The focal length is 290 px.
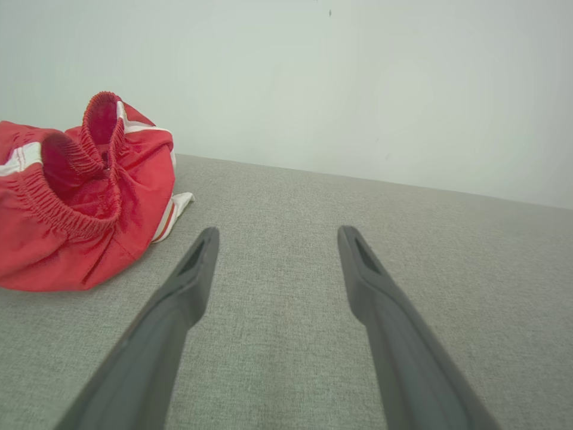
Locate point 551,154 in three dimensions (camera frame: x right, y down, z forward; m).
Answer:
(0.601, -0.138, 0.661)

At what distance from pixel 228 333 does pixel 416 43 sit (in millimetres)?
612

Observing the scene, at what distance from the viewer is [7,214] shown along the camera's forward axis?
0.171 m

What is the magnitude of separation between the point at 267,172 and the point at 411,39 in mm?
389

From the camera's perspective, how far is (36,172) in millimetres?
174

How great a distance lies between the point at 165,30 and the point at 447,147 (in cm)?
62.9

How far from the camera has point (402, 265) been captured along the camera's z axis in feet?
0.958

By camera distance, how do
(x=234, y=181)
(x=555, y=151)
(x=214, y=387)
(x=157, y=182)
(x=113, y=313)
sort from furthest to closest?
(x=555, y=151)
(x=234, y=181)
(x=157, y=182)
(x=113, y=313)
(x=214, y=387)

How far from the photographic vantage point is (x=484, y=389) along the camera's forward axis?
20.1 cm

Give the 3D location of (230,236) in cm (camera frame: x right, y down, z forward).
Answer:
(-5.8, 2.2, 29.4)

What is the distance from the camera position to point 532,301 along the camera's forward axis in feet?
0.913

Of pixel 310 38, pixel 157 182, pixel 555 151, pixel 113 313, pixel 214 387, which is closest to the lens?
pixel 214 387

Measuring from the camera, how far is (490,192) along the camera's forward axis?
70.6 cm

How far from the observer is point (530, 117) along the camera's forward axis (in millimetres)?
623

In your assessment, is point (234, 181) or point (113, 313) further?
point (234, 181)

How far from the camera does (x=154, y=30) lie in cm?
54.3

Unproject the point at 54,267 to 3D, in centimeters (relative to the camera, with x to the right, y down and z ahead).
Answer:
(-16.1, 3.6, 18.9)

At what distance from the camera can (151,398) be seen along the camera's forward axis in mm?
58

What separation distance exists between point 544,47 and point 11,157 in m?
0.829

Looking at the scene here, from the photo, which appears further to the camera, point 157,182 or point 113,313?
point 157,182

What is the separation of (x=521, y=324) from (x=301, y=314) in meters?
0.199

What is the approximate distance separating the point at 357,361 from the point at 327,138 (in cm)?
51.9
